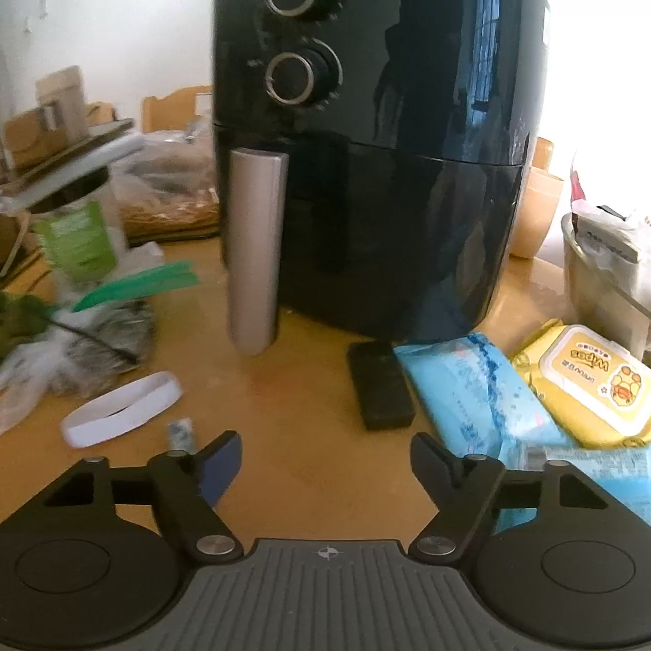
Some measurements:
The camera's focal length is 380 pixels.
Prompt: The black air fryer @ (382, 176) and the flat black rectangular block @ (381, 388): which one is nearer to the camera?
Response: The black air fryer is nearer the lens.

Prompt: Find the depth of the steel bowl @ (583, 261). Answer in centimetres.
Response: 23.4 cm or so.

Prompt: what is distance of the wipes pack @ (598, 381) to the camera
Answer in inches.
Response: Looks like 8.6 in.

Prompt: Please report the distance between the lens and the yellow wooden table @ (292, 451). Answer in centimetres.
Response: 22.4 cm from the camera.

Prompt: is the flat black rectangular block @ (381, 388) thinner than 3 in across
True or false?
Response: true

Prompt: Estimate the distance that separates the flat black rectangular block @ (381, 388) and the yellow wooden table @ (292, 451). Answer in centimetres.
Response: Roughly 7.3 cm.

